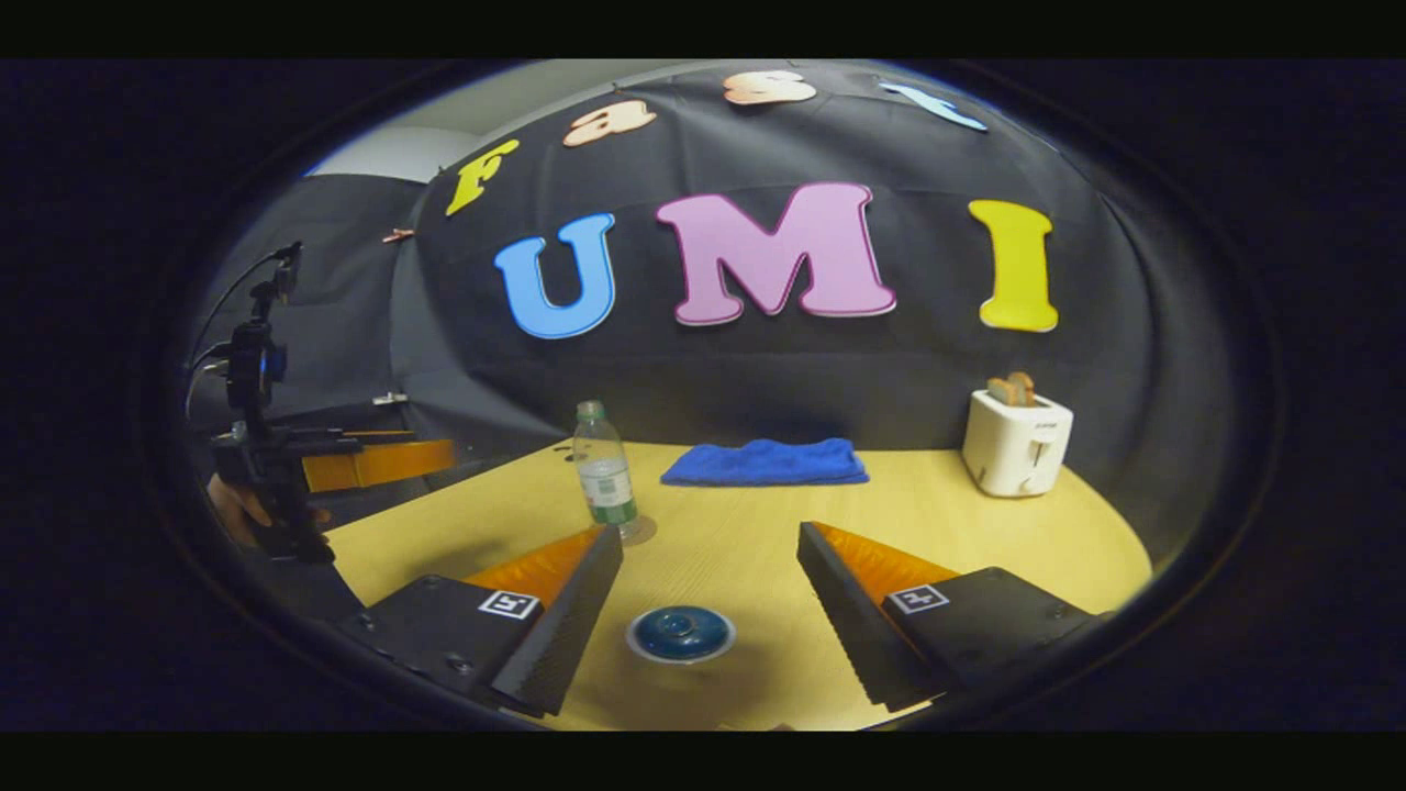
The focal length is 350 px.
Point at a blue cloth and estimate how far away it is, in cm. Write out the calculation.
Location: (769, 463)
Opposite edges: (674, 464), (860, 461)
Span in pixels = sqrt((860 - 674)**2 + (464 - 461)**2) = 186 px
Real span ~ 33.2 cm
Depth = focal length * real span / span in pixels = 350 * 33.2 / 186 = 62.5 cm
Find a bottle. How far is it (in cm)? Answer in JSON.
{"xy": [598, 452], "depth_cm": 38.8}
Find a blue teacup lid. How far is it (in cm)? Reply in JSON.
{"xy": [676, 635], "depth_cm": 23.7}
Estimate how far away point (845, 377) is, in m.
0.576
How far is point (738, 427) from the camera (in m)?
0.683
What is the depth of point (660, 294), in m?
0.619
